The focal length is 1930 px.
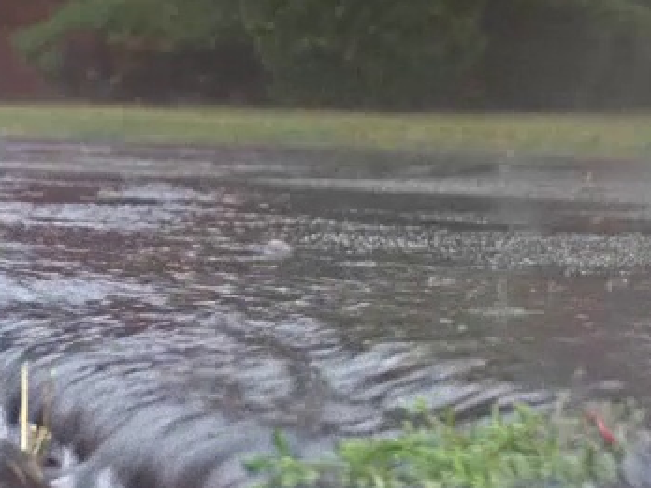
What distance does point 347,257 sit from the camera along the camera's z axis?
4.84 m

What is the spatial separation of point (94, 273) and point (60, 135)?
8.58 m

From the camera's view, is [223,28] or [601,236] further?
[223,28]

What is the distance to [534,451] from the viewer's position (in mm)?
2138

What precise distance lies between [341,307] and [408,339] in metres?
0.49

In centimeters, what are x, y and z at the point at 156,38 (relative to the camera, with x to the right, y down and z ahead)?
(-152, -185, 1732)

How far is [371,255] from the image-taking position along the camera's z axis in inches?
193

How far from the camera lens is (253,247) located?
4.99 metres

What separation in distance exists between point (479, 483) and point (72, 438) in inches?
28.8

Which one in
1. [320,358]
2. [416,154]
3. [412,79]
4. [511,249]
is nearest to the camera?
[320,358]

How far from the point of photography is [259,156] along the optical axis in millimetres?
10771

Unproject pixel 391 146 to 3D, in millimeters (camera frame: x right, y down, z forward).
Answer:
(406, -595, 11814)

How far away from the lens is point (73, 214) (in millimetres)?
6067

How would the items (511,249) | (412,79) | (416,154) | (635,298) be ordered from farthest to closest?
(412,79)
(416,154)
(511,249)
(635,298)

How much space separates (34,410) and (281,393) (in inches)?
14.2

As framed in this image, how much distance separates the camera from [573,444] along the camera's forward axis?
2206 millimetres

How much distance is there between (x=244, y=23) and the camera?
17.0 metres

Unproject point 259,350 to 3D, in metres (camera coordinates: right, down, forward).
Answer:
(-0.11, 0.17, 3.07)

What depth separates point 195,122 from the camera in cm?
1354

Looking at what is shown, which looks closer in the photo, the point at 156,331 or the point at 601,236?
the point at 156,331

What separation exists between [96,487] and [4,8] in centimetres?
1920

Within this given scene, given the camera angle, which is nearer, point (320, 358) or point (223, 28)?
point (320, 358)

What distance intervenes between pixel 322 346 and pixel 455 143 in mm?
9121
